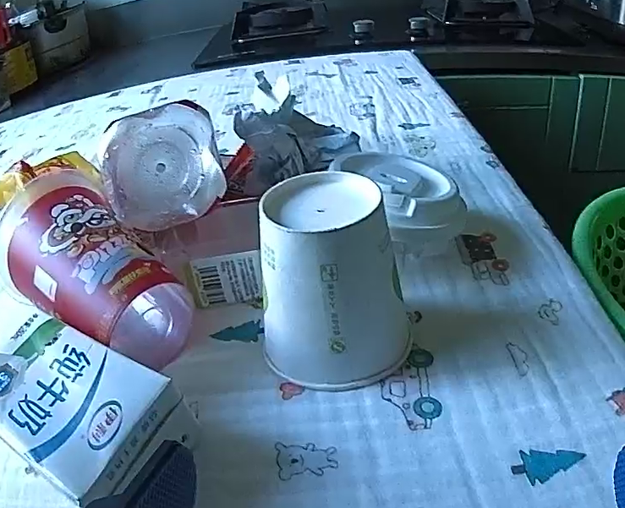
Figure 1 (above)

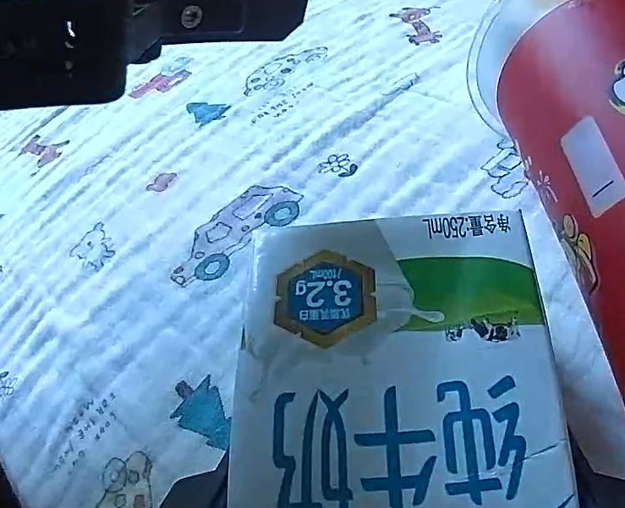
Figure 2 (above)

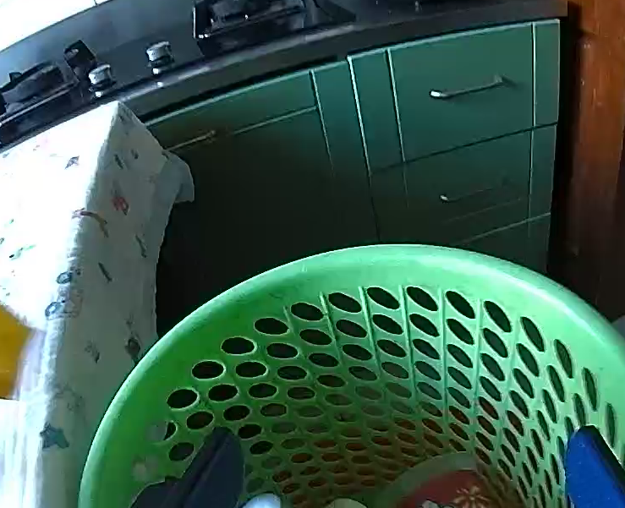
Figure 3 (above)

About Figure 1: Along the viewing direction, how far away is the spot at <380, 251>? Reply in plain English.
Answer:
The camera sees the spot at <380, 251> at a depth of 0.216 m.
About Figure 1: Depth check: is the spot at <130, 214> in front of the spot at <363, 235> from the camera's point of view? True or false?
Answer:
False
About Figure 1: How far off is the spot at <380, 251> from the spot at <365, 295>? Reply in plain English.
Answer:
A string stretched from the spot at <365, 295> to the spot at <380, 251> would measure 0.020 m.
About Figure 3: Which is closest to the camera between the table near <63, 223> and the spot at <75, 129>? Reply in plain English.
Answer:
Between the table near <63, 223> and the spot at <75, 129>, the one more in the foreground is the table near <63, 223>.
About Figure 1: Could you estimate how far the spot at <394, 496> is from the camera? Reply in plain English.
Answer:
The camera is separated from the spot at <394, 496> by 0.189 m.
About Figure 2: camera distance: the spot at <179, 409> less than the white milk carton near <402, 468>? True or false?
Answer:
False
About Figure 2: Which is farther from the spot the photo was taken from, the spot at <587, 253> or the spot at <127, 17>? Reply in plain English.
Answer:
For the spot at <587, 253> versus the spot at <127, 17>, the deeper object is the spot at <587, 253>.
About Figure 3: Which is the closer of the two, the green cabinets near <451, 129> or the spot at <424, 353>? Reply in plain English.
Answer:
The green cabinets near <451, 129> and the spot at <424, 353> differ in depth, and the closer of them is the spot at <424, 353>.
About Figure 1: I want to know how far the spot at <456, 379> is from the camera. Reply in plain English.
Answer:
From where the picture was taken, the spot at <456, 379> is about 0.234 m away.
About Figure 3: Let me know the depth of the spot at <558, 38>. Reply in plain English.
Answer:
From where the picture was taken, the spot at <558, 38> is about 0.787 m away.
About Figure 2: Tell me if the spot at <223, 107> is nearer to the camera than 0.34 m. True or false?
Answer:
True
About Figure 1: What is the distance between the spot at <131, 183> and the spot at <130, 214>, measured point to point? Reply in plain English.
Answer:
The 3D distance between the spot at <131, 183> and the spot at <130, 214> comes to 0.017 m.
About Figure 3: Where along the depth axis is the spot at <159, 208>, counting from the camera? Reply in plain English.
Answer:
The camera is separated from the spot at <159, 208> by 0.607 m.
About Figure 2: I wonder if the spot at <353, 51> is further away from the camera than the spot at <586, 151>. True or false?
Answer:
True
